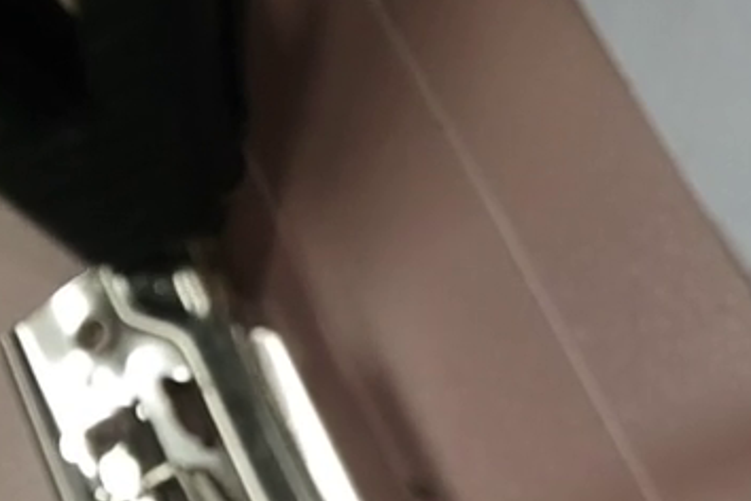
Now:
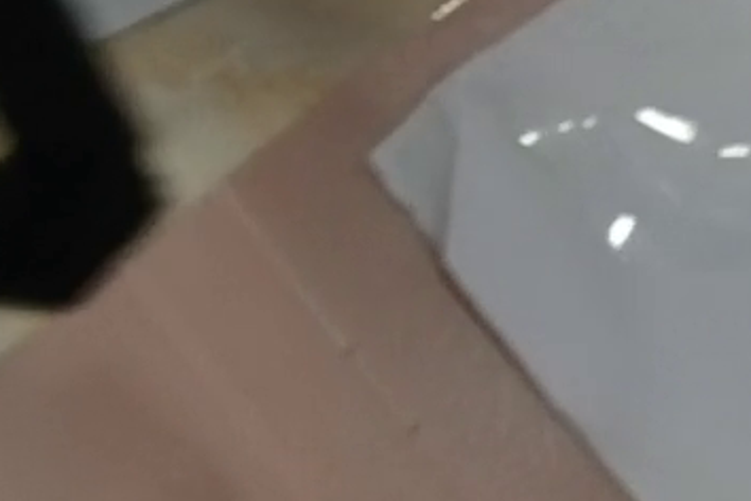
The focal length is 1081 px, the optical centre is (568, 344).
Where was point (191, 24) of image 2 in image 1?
out of view
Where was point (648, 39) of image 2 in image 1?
out of view
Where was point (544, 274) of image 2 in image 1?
out of view
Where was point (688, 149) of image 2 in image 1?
out of view
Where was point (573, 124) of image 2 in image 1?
out of view
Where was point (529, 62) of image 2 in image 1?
out of view
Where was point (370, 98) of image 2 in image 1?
out of view
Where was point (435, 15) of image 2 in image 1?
out of view
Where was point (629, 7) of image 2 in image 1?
out of view
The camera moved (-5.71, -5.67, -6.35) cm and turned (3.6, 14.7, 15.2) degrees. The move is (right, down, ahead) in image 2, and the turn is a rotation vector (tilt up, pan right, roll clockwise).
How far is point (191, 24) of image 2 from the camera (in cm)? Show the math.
Same point in image 1: out of view, so can't triangulate
Estimated depth: about 19.0 cm
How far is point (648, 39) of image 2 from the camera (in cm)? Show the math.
Same point in image 1: out of view, so can't triangulate
Estimated depth: about 19.4 cm
